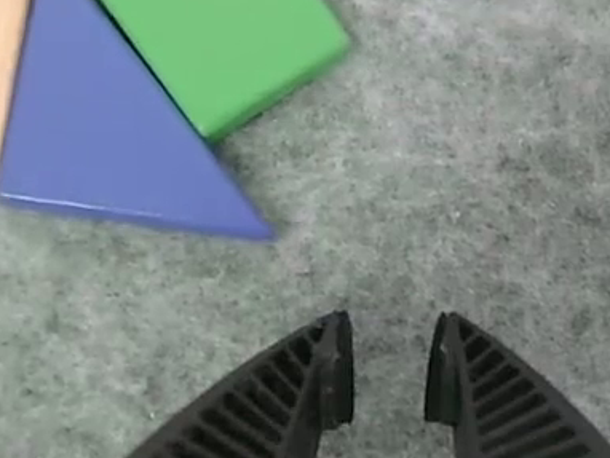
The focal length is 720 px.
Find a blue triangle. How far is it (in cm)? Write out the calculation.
Position in the image: (99, 142)
Opposite edges: (16, 203), (164, 89)
Size in the image = √((164 − 16)² + (203 − 89)²) = 187 px
Real size ≈ 3.2 cm
Distance from the camera = focal length × real size ÷ size in the image = 720 × 3.2 ÷ 187 = 12.3 cm
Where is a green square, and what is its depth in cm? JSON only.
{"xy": [221, 10], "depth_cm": 13.8}
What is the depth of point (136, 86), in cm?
13.0
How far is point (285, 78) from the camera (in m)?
0.139
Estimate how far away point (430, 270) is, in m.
0.151
